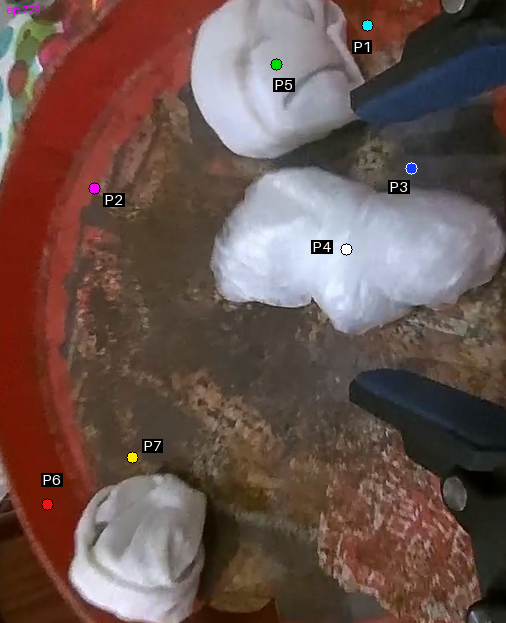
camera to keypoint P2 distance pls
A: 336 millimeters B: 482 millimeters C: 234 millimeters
C
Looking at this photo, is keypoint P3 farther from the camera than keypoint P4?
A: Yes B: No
A
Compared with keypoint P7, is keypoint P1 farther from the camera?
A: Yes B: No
B
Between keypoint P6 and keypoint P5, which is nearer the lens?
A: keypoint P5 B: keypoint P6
A
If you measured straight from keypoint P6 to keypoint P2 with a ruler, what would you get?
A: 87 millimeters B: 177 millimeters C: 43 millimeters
B
